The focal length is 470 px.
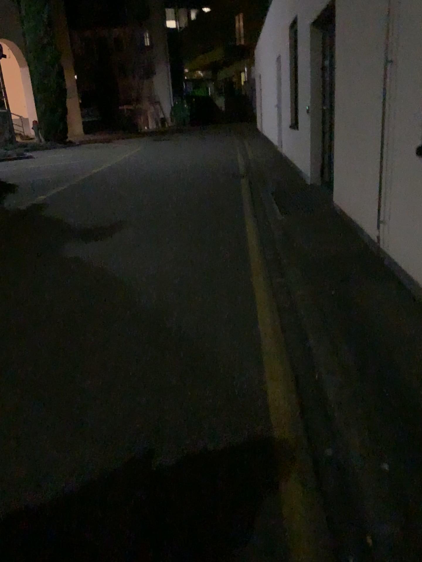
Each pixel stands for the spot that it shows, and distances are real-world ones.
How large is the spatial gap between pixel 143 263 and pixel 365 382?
2457mm

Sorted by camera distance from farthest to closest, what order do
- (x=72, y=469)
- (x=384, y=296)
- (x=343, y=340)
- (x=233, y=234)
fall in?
(x=233, y=234), (x=384, y=296), (x=343, y=340), (x=72, y=469)

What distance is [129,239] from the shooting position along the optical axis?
4.89m

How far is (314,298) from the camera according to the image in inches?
128

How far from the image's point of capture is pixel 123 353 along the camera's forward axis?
8.88 ft

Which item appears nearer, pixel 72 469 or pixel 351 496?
pixel 351 496

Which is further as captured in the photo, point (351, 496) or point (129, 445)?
point (129, 445)

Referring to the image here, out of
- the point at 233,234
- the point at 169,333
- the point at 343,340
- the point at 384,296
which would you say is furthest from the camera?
the point at 233,234

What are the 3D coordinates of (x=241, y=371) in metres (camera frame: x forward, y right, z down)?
(2.46, 0.17, 0.51)

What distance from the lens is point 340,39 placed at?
4.20m

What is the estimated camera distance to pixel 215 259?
4211 mm

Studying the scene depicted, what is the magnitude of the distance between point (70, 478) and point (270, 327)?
1523 millimetres

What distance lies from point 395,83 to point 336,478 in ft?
8.28

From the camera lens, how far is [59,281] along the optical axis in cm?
387

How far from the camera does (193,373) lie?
2463 millimetres

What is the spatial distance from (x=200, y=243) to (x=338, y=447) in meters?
3.05

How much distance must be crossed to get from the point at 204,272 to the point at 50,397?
1.87 m

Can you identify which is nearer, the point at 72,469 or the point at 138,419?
the point at 72,469

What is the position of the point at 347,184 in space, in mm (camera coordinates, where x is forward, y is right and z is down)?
(4559, 1345, -887)

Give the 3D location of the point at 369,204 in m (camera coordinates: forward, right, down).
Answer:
(3.82, 1.31, -0.58)

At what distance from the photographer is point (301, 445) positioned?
76.1 inches

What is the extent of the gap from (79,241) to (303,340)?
117 inches

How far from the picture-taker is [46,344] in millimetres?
2859
